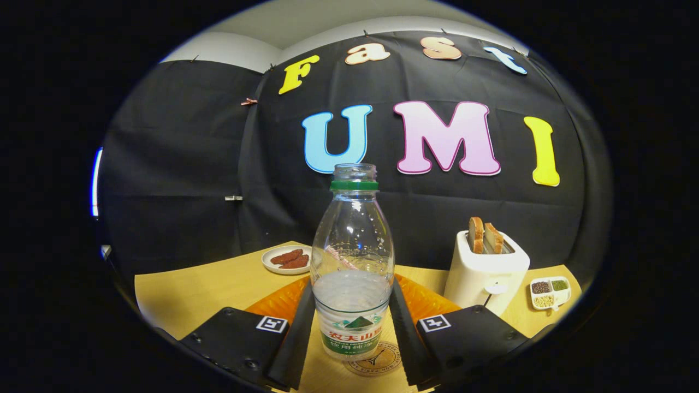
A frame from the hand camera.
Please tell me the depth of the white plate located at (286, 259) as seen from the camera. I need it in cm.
52.2 cm
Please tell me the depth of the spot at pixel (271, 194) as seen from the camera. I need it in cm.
85.7 cm
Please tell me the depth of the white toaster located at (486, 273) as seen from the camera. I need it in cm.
17.4 cm
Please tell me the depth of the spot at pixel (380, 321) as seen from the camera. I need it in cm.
10.4 cm
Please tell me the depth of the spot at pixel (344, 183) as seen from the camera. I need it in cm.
10.6 cm
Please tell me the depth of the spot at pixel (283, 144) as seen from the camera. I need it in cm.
79.2 cm
